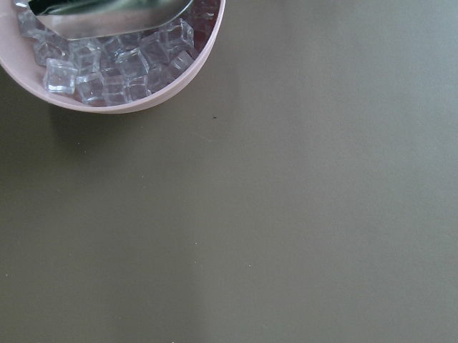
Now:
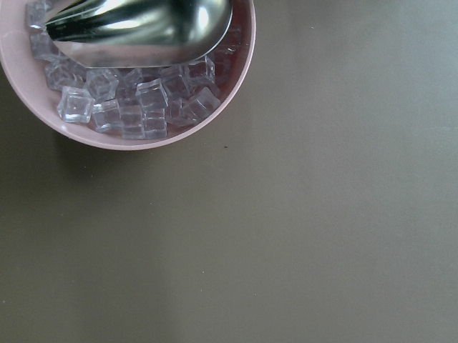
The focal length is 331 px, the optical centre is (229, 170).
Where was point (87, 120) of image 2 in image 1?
[72, 91]
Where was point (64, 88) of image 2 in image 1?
[47, 60]
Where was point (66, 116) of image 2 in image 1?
[50, 86]
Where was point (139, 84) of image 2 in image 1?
[121, 54]
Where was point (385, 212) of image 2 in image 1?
[384, 177]
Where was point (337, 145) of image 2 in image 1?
[329, 110]
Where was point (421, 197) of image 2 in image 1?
[424, 160]
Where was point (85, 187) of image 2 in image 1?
[80, 162]
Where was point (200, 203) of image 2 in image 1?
[190, 174]
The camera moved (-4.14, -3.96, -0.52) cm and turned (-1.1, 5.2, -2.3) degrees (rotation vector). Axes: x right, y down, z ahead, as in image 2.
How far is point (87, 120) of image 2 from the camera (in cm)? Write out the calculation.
In image 1: (72, 91)
Lens distortion: small
Without the rotation = (72, 91) rotated by (1.1, -5.2, 2.3) degrees = (36, 73)
Parallax in x = 36 - 87 = -51 px
Pixels from centre = 36 - 229 = -193 px
Depth = (focal length × move right - pixels from centre × move ahead) / parallax = (331 × (-4.14) - (-193) × (-0.52)) / (-51) = (-1370.34 - 100.36) / (-51) = -1470.7 / (-51) = 28.8 cm
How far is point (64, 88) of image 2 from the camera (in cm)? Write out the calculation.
In image 1: (47, 60)
Lens distortion: small
Without the rotation = (47, 60) rotated by (1.1, -5.2, 2.3) degrees = (9, 38)
Parallax in x = 9 - 64 = -55 px
Pixels from centre = 9 - 229 = -220 px
Depth = (focal length × move right - pixels from centre × move ahead) / parallax = (331 × (-4.14) - (-220) × (-0.52)) / (-55) = (-1370.34 - 114.4) / (-55) = -1484.74 / (-55) = 27.0 cm
